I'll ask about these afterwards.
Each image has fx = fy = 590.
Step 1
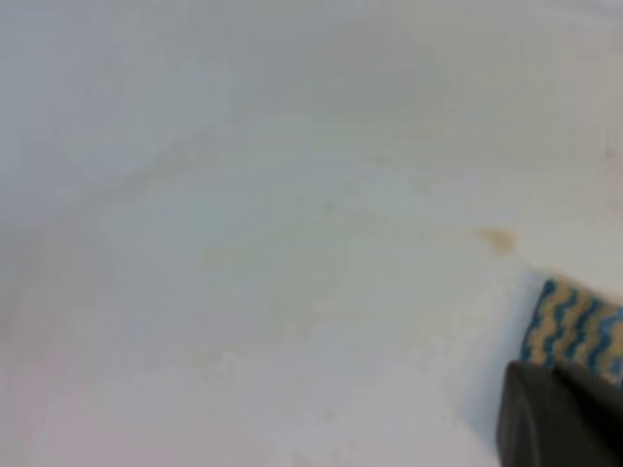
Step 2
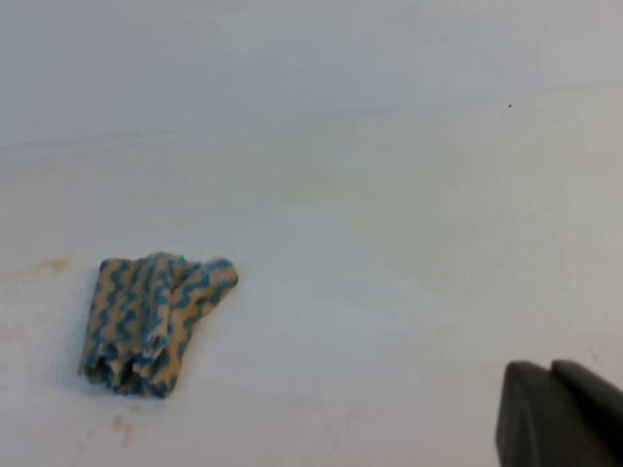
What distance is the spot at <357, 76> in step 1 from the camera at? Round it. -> 0.25 m.
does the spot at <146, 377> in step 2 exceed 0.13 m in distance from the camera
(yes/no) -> Yes.
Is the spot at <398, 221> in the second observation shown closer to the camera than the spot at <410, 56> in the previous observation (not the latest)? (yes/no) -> No.
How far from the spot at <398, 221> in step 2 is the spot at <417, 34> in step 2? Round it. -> 0.14 m.
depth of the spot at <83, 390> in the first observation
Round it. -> 0.26 m.
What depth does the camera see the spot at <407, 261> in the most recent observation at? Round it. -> 0.29 m.
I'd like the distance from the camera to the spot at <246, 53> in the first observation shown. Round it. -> 0.26 m.
